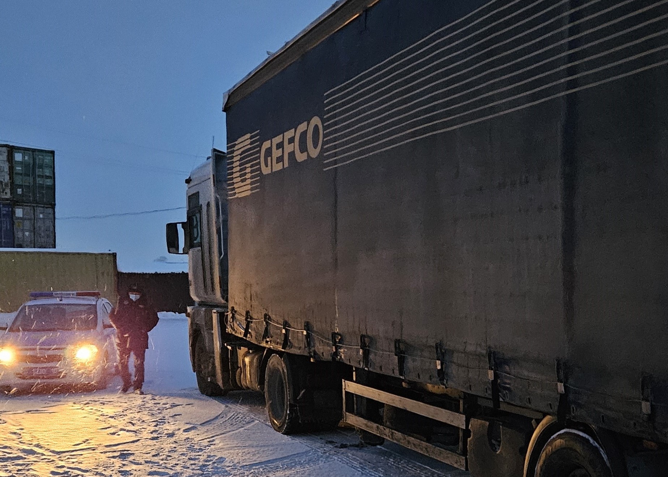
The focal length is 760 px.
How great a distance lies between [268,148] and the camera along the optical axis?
27.8 ft

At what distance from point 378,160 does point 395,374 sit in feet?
5.43

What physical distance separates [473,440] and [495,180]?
1760 millimetres

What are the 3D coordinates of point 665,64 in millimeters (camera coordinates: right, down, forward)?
(1415, -743, 3244)

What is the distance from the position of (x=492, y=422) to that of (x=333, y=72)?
3465mm

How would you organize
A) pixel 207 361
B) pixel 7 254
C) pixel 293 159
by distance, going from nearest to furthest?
pixel 293 159, pixel 207 361, pixel 7 254

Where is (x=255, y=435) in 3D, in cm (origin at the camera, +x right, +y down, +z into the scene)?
(-86, 216, 834)

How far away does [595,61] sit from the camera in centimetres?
362

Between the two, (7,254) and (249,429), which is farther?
(7,254)

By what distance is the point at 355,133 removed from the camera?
251 inches

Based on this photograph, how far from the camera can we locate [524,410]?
4.43 m

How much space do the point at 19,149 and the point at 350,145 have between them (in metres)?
42.0

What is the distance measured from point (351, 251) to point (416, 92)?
1642 mm

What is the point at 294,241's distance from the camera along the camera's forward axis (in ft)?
25.2

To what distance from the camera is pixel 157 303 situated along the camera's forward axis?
33438 millimetres

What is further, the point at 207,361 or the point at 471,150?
the point at 207,361

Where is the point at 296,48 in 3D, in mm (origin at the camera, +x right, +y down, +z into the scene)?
(-373, -1912, 7652)

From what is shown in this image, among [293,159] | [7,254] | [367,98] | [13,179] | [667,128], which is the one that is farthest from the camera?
[13,179]

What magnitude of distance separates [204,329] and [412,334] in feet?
22.2

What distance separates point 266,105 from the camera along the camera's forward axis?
848cm

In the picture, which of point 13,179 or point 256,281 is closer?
point 256,281

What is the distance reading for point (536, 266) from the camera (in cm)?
408

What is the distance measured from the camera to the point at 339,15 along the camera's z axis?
670 cm
